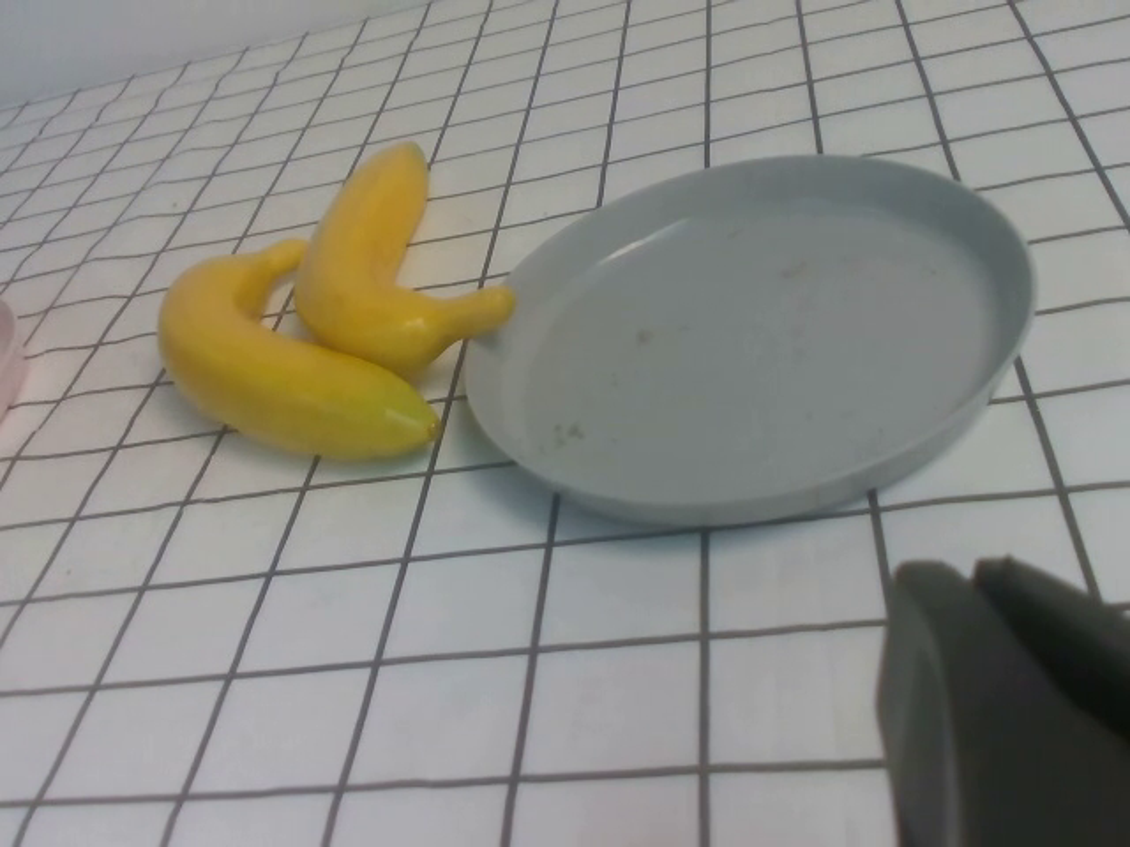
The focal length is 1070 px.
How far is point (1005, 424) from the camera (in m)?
0.32
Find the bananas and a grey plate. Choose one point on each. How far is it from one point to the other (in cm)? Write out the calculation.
Bananas: at (285, 378), depth ~ 38.5 cm
Grey plate: at (760, 337), depth ~ 37.5 cm
Gap in the image plane ~ 16.9 cm
Depth gap = 38.5 - 37.5 = 1.0 cm
Distance = sqrt(gap in the image plane**2 + depth gap**2) = sqrt(16.9**2 + 1.0**2) = 16.9 cm
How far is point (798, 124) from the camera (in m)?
0.49
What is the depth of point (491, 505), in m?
0.36
